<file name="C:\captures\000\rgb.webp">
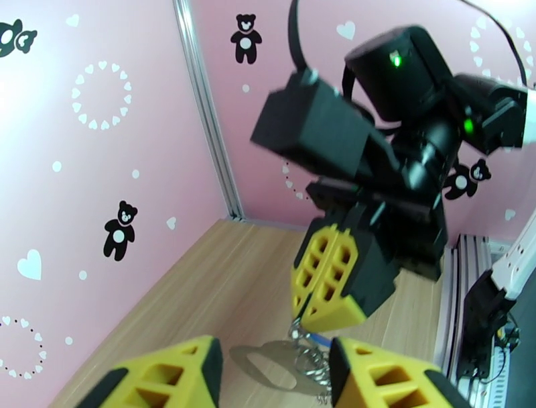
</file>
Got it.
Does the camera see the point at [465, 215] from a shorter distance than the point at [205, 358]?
no
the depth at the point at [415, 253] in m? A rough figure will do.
Its depth is about 0.17 m.
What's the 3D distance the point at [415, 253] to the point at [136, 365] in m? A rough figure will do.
They're about 0.17 m apart.
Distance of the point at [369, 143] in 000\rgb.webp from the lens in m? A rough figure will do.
Approximately 0.14 m.
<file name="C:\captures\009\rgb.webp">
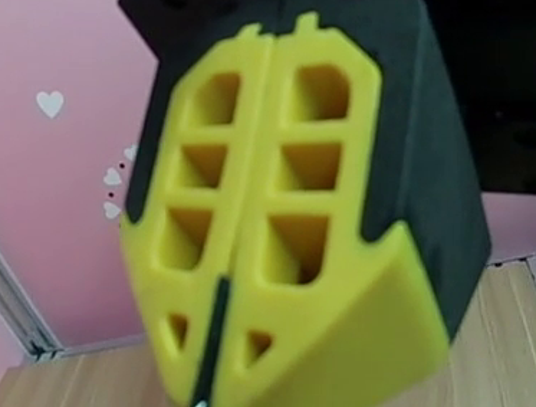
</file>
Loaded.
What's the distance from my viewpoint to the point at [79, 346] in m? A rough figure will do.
Looks like 0.86 m.
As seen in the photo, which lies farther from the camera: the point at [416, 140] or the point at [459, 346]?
The farther one is the point at [459, 346].
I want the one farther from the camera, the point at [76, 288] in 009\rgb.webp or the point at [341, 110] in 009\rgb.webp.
The point at [76, 288] in 009\rgb.webp is the more distant one.
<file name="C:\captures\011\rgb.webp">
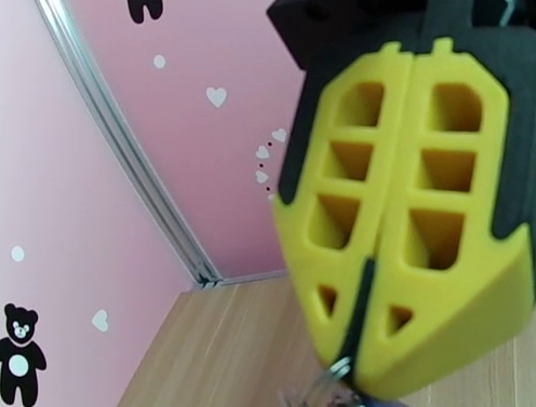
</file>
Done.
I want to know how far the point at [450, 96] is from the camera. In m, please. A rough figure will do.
0.08 m, roughly.
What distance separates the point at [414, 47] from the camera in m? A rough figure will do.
Maybe 0.09 m.
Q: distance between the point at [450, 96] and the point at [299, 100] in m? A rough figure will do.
Just about 0.03 m.
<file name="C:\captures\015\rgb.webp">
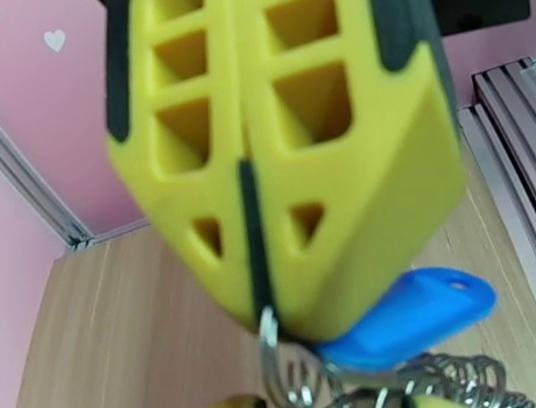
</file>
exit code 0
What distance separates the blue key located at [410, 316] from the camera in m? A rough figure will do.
It's about 0.07 m away.
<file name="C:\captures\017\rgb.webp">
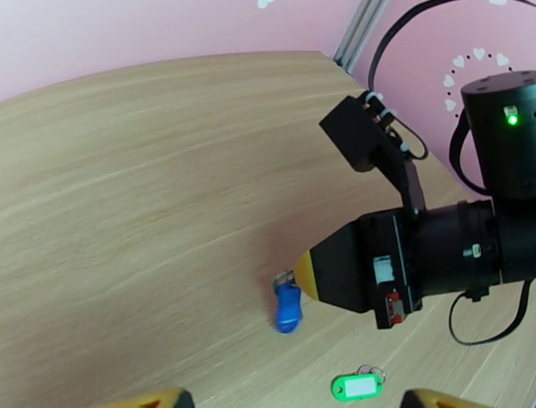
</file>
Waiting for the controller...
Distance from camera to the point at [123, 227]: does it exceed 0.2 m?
yes
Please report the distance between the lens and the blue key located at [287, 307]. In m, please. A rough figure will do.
The camera is 0.28 m from the blue key located at [287, 307].
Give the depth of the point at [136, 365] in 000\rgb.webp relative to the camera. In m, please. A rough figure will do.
Somewhere near 0.06 m.
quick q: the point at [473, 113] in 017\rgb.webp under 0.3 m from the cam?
yes
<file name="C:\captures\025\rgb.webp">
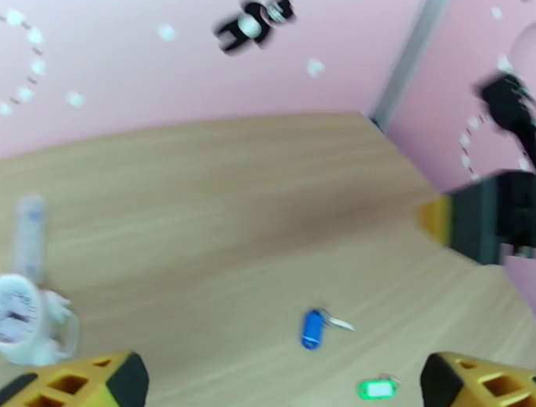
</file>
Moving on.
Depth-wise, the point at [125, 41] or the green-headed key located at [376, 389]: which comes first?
Should be the green-headed key located at [376, 389].
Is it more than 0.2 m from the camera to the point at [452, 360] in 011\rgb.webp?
no
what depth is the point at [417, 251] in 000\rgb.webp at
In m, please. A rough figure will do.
Maybe 0.17 m.
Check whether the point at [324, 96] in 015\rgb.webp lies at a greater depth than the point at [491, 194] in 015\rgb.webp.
no
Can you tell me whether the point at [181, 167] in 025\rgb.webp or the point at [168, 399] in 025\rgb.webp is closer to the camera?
The point at [168, 399] in 025\rgb.webp is nearer.
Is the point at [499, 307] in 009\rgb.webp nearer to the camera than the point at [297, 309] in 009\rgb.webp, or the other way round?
the point at [297, 309] in 009\rgb.webp
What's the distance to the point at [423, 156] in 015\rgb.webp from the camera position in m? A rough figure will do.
Estimated at 0.06 m.
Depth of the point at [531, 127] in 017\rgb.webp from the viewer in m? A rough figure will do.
About 0.14 m.
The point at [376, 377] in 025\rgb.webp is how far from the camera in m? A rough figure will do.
Looks like 0.32 m.
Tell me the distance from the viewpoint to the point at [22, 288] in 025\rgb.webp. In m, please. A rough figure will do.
0.25 m or so.
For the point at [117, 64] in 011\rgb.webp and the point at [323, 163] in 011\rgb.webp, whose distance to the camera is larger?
The point at [117, 64] in 011\rgb.webp is further away.
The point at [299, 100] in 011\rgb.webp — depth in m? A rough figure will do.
About 0.10 m from the camera.
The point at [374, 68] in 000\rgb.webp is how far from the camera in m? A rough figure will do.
I'd estimate 0.16 m.
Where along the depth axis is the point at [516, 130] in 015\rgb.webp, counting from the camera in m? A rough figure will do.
It's 0.53 m away.
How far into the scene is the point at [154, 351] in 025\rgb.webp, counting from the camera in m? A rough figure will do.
Looks like 0.29 m.
